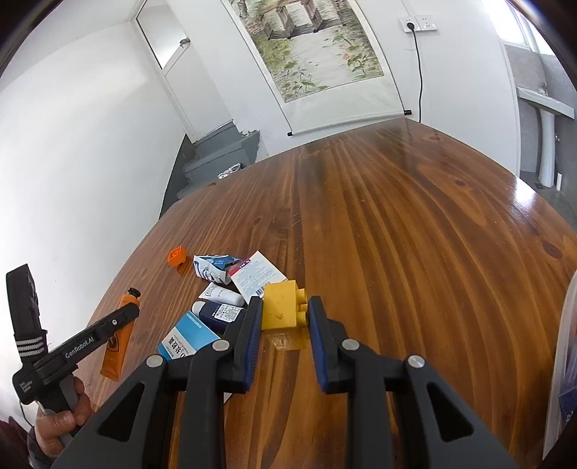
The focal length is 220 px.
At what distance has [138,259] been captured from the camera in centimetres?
55.4

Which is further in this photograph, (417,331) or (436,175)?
(436,175)

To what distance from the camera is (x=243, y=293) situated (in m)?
0.225

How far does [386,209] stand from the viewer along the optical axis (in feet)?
0.882

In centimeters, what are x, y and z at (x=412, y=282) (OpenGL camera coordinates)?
(11.6, -3.2, -17.7)

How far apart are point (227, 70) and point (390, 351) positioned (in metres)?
1.724

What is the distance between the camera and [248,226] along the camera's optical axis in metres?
0.393

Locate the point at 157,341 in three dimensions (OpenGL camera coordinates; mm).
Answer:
(-178, -134, -256)

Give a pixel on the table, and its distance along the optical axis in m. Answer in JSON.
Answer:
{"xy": [397, 253], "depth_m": 0.210}

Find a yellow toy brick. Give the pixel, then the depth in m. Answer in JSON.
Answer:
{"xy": [280, 307], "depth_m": 0.115}

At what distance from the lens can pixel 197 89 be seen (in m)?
1.463

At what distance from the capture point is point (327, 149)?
56.0cm

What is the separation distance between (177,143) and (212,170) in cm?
57.4

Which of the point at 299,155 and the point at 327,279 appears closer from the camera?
the point at 327,279

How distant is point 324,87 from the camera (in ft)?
3.242

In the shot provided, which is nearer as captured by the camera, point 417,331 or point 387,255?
point 417,331

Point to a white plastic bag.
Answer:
[564,361]

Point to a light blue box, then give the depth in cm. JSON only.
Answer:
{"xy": [189, 337], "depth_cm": 20.6}

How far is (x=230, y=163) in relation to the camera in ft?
5.106

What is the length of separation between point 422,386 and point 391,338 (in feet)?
0.360

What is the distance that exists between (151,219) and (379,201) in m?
1.880
